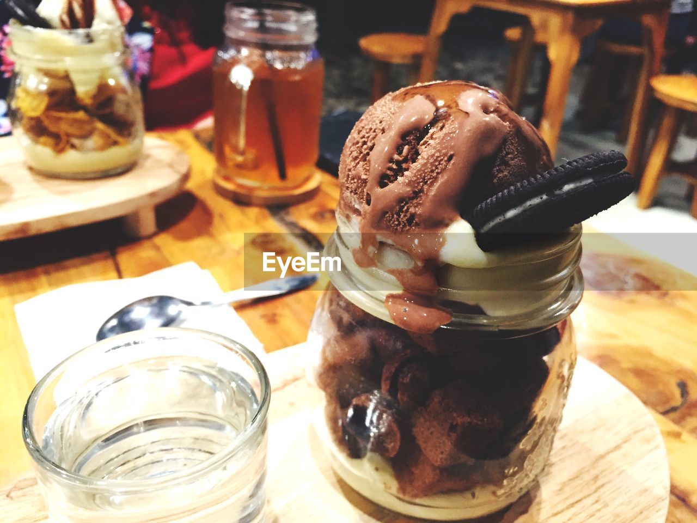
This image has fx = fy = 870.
I'm trying to tell which is farther from the camera, the metal spoon near (176, 305) or the chocolate ice cream scoop.
Depth comparison of the metal spoon near (176, 305) and the chocolate ice cream scoop: the farther is the metal spoon.
distance from camera to the dessert jar with cereal near (75, 101)?
The dessert jar with cereal near (75, 101) appears at a camera distance of 463 mm.
camera-to-white paper napkin near (102, 299) minus camera-to-oreo cookie near (551, 199)?
Behind the oreo cookie near (551, 199), at a greater camera distance, sits the white paper napkin near (102, 299), by 152 mm.
Do you think the spot at (558, 304) or the spot at (694, 372) is closer to the camera?
Of the spot at (694, 372) and the spot at (558, 304), the one nearer the lens is the spot at (558, 304).
Find the difference in distance from the camera, the spot at (23, 95) versus the spot at (347, 391).
From the camera, the spot at (23, 95) is more distant than the spot at (347, 391) by 148 mm.
